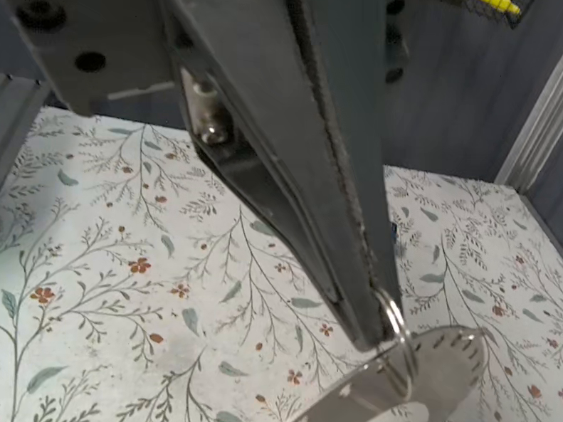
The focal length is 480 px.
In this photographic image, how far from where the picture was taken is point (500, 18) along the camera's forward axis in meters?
0.518

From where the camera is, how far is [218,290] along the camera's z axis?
19.20 inches

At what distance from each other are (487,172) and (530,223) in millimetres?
149

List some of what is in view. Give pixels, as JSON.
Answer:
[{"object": "keyring", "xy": [327, 419]}, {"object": "small wire ring", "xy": [399, 334]}]

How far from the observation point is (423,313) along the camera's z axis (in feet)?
1.682

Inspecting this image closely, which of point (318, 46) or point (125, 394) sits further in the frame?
point (125, 394)

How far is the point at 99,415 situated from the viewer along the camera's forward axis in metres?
0.379

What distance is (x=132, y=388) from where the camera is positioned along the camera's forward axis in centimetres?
39.8

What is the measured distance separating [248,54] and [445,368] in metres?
0.078

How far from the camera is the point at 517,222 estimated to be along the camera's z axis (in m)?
0.706

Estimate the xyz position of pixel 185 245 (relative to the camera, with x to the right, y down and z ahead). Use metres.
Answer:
(-0.091, 0.034, 0.527)

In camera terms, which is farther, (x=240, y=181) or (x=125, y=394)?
(x=125, y=394)

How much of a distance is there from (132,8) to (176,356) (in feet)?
1.163

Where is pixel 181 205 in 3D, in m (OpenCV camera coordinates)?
(-0.102, -0.005, 0.573)

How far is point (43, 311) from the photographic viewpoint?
439mm

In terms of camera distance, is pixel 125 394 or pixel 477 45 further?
pixel 477 45

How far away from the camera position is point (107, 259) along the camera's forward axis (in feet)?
1.619

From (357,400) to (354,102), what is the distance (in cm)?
6.0
